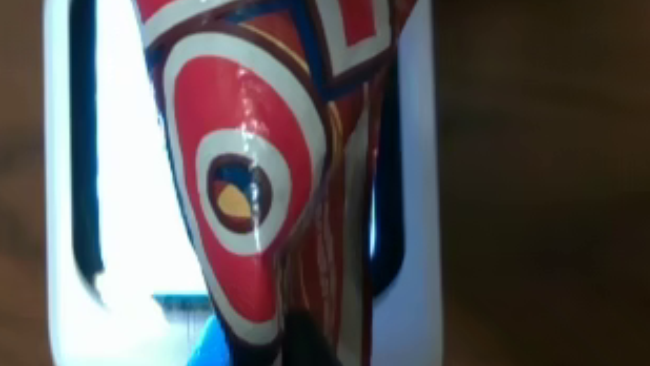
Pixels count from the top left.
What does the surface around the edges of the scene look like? It is a dark brown surface that looks like wood.
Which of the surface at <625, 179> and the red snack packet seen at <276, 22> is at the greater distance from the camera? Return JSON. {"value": "surface at <625, 179>"}
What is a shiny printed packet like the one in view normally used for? It is normally used to hold and protect a product such as a snack.
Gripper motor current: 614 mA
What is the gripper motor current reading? 614 mA
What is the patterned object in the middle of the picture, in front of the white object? It looks like a shiny packet with a red, white and blue pattern.
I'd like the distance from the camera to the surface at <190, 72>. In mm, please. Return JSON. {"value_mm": 78}
